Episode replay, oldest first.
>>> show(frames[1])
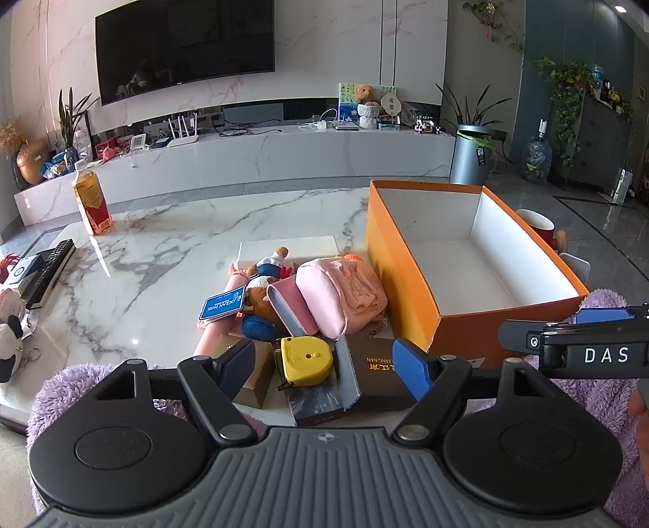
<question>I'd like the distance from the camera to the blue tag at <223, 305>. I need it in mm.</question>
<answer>324 mm</answer>
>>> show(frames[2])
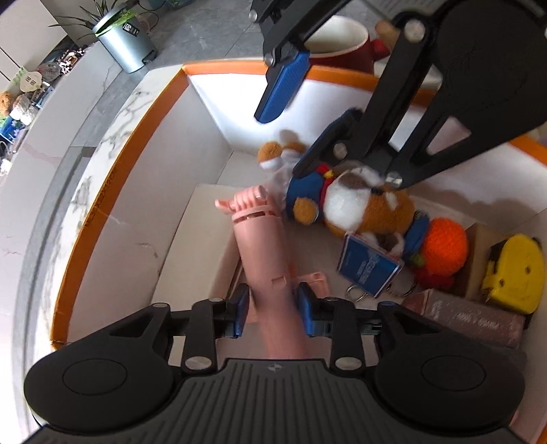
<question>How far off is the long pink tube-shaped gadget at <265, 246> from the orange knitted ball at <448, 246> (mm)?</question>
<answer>124 mm</answer>
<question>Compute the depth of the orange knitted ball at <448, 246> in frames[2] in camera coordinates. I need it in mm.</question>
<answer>144 mm</answer>
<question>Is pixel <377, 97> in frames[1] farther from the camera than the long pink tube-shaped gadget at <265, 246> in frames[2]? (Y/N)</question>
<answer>Y</answer>
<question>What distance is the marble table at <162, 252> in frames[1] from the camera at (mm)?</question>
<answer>496 mm</answer>
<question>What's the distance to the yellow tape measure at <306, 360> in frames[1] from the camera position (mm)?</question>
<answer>278 mm</answer>
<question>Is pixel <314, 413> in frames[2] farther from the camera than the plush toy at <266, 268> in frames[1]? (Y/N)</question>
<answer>N</answer>
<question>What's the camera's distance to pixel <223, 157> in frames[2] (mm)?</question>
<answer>243 mm</answer>
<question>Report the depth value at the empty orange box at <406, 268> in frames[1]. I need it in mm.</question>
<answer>300 mm</answer>
